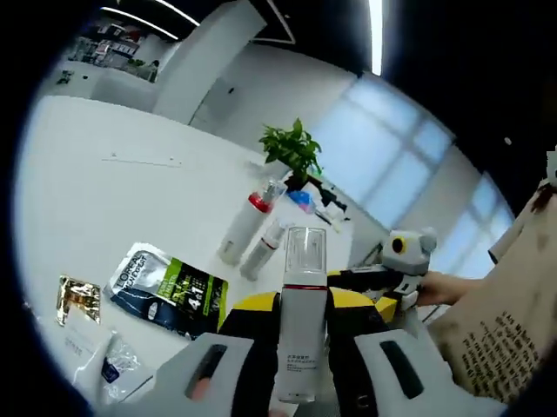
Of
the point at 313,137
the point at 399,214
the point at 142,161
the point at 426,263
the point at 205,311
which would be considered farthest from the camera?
the point at 313,137

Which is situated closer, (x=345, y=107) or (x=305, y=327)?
(x=305, y=327)

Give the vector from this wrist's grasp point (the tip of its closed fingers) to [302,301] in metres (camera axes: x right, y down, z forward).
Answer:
(0.006, 0.002, -0.025)

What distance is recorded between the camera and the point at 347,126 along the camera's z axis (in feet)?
6.908

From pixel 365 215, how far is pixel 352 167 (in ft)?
2.012

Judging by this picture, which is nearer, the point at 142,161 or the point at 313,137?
the point at 142,161

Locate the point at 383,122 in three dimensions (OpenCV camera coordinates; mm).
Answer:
(1121, -1180, 1975)

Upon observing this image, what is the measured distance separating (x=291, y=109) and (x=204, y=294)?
101.32 inches

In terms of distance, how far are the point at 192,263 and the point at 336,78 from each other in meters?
2.792

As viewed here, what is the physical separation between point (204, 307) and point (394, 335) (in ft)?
0.740

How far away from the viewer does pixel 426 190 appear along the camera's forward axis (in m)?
1.901

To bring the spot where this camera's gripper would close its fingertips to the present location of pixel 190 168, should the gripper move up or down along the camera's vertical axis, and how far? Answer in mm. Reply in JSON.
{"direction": "up", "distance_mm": 189}

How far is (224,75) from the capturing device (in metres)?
2.463

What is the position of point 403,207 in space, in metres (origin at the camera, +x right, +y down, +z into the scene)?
(1.326, -0.076, 2.012)

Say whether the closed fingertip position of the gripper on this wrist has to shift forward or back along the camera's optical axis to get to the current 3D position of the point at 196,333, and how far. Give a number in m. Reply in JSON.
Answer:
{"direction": "forward", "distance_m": 0.032}

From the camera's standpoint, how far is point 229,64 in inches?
95.86

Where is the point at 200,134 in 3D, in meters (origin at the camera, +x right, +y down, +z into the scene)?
(-0.575, -0.475, 0.922)

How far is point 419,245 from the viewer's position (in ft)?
0.753

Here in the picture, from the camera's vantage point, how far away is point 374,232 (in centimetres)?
213.8

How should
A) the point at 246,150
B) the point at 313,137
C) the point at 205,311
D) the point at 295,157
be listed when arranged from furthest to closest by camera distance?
the point at 313,137 → the point at 246,150 → the point at 295,157 → the point at 205,311

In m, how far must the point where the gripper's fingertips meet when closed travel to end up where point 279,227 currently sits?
0.160

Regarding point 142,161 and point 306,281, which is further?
point 142,161

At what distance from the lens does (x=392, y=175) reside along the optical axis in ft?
6.639

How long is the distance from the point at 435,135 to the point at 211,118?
3.460 metres

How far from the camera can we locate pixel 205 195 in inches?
17.41

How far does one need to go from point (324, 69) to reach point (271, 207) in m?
2.798

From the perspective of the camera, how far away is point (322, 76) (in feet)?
6.892
